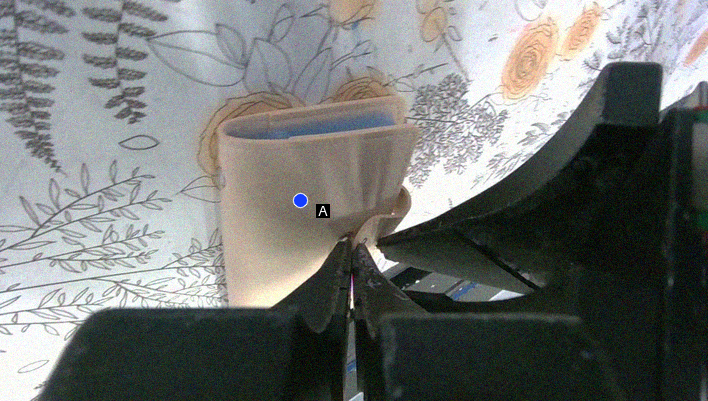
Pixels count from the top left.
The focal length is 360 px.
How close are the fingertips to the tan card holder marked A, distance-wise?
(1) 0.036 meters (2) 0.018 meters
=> 1
